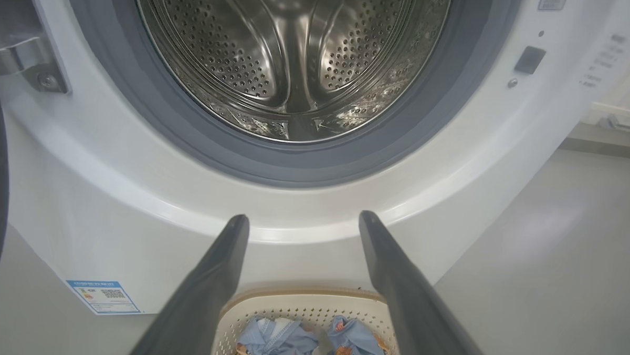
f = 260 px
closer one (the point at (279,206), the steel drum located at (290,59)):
The point at (279,206)
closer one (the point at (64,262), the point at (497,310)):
The point at (64,262)
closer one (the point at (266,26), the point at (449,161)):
The point at (449,161)
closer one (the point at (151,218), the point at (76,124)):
The point at (76,124)
